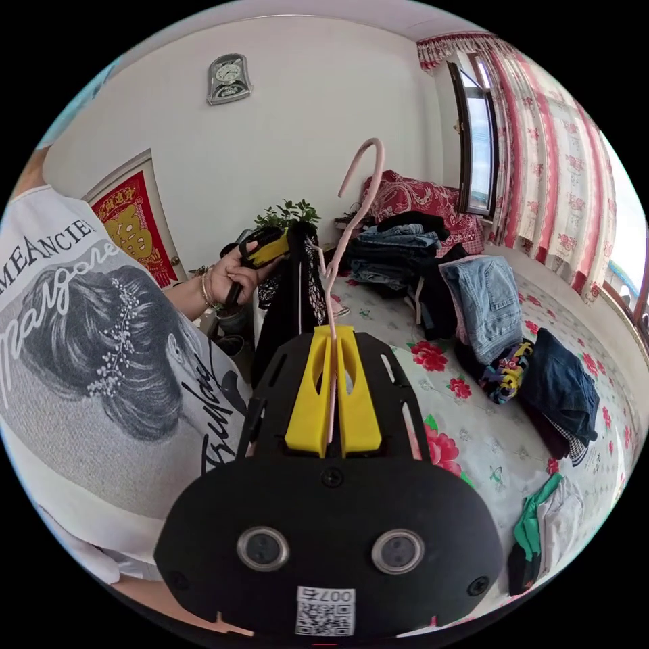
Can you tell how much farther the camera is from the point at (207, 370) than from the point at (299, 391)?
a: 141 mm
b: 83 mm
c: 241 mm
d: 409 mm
a

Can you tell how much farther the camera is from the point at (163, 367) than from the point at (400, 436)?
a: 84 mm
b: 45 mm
a

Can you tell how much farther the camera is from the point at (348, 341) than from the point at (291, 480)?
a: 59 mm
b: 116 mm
a

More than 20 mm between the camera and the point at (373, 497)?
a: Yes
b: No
a

